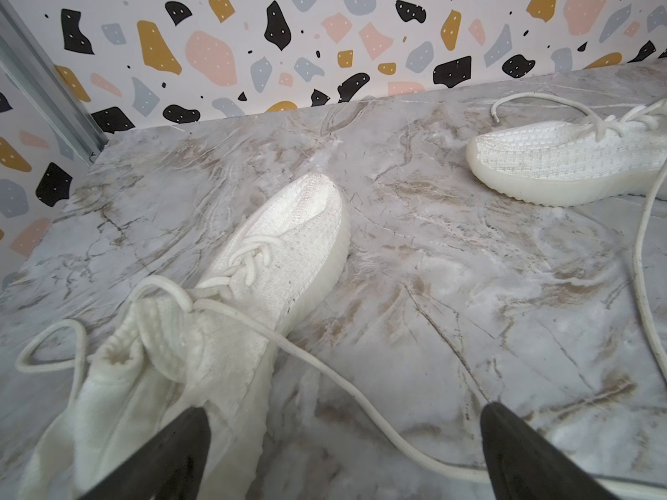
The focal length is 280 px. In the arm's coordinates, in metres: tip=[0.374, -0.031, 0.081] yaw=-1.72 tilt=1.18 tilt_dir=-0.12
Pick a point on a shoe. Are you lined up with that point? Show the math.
Shoe: pixel (553, 163)
Where the gripper would land if it went straight down: (350, 454)
Offset right in the image ≈ 0.167 m
Offset up in the image ≈ 0.179 m
Image right, in the arm's axes = (cos(yaw), sin(yaw)) = (cos(-1.72), sin(-1.72)) = (-0.149, -0.989)
Image up, in the arm's axes = (-sin(yaw), cos(yaw)) = (0.989, -0.149)
Move = offset right × image right + offset up × image up = 0.167 × (-0.149, -0.989) + 0.179 × (0.989, -0.149) = (0.152, -0.192) m
New position = tip + move = (0.374, -0.031) + (0.152, -0.192) = (0.526, -0.223) m
Distance to move = √(0.152² + (-0.192)²) = 0.245 m
Lined up (within 0.02 m)? 0.245 ≥ 0.02, so no
